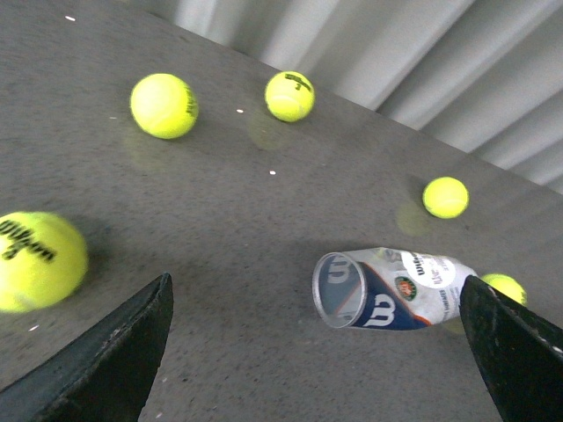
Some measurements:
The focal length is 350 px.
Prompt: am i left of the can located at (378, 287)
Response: Yes.

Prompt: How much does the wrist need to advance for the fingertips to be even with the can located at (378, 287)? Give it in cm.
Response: ~16.1 cm.

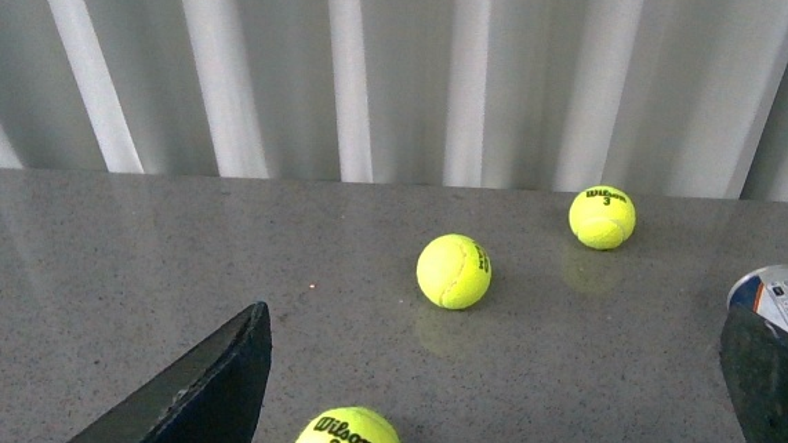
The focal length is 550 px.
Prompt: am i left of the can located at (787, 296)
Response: Yes.

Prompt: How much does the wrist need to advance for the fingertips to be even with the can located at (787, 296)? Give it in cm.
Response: ~23.0 cm.

